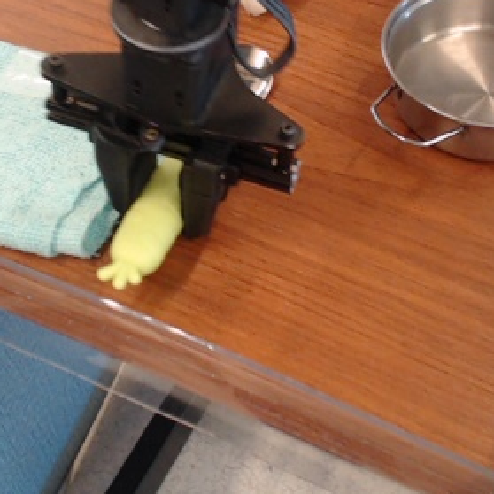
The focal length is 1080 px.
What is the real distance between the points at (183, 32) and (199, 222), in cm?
9.9
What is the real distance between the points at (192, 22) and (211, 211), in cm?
9.2
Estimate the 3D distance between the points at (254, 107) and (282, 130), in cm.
1.5
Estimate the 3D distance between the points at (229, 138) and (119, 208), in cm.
6.5
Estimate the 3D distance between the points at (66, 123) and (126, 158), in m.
0.03
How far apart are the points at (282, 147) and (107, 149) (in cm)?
7.0
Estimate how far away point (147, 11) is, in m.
0.36
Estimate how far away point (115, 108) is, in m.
0.40
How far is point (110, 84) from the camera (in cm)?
40.5
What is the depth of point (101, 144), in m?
0.41
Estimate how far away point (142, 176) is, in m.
0.45
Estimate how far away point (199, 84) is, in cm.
38.3
